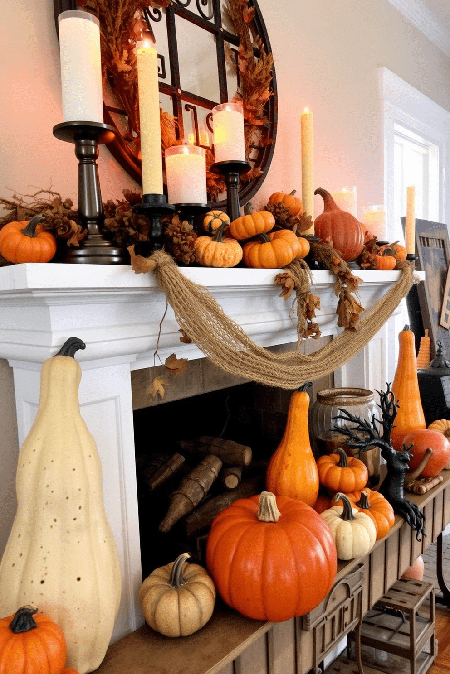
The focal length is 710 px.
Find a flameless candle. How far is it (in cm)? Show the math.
Location: (149, 118)
Endpoints: (145, 40), (154, 193)
Apparent size = sqrt((154 - 145)^2 + (193 - 40)^2) = 153 px
Actual size: about 25.1 cm
Distance from the camera = focal length * actual size / apparent size = 710 * 25.1 / 153 = 116.5 cm
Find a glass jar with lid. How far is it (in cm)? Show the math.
Location: (335, 421)
Endpoints: (326, 389), (373, 486)
Apparent size = sqrt((373 - 326)^2 + (486 - 389)^2) = 108 px
Actual size: about 28.5 cm
Distance from the camera = focal length * actual size / apparent size = 710 * 28.5 / 108 = 187.4 cm
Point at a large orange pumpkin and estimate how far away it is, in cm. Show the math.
Location: (271, 557)
Endpoints: (213, 522), (328, 591)
Apparent size = sqrt((328 - 213)^2 + (591 - 522)^2) = 134 px
Actual size: about 25.0 cm
Distance from the camera = focal length * actual size / apparent size = 710 * 25.0 / 134 = 132.5 cm
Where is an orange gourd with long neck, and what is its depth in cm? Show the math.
Location: (407, 390)
Endpoints: (400, 448), (408, 325)
Apparent size = sqrt((408 - 400)^2 + (448 - 325)^2) = 123 px
Actual size: about 35.6 cm
Distance from the camera = focal length * actual size / apparent size = 710 * 35.6 / 123 = 205.5 cm
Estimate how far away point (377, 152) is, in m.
2.460
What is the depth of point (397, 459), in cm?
171.1
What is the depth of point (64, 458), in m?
1.109
